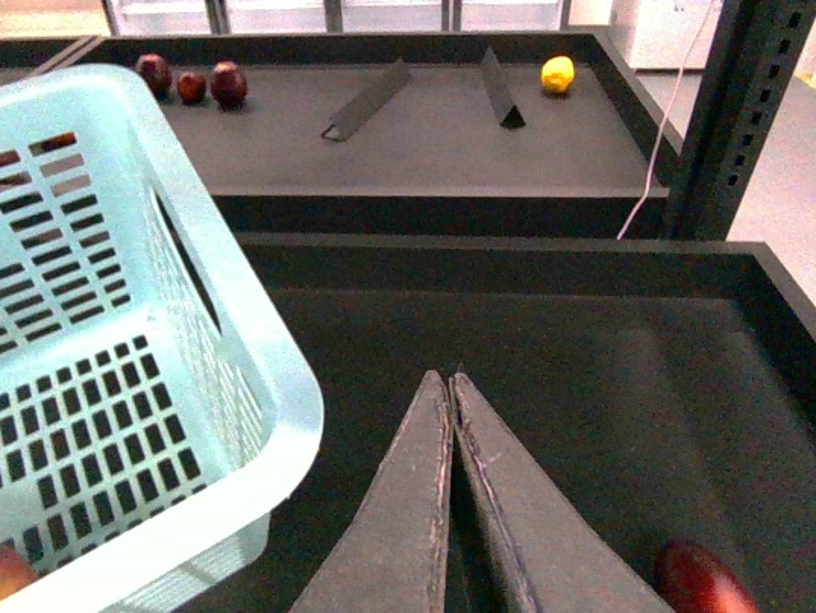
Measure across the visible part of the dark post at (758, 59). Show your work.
Actual span ≈ 8.3 cm
Opposite edges: (714, 41), (790, 72)
Span in pixels = sqrt((790 - 714)^2 + (72 - 41)^2) = 82 px
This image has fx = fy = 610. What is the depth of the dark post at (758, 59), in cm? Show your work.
Distance from the camera = focal length * actual span / span in pixels = 610 * 8.3 / 82 = 61.7 cm
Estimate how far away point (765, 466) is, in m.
0.56
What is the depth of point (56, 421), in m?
0.42
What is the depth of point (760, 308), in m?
0.69
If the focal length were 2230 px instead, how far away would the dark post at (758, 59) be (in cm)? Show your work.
Distance from the camera = focal length * actual span / span in pixels = 2230 * 8.3 / 82 = 225.7 cm
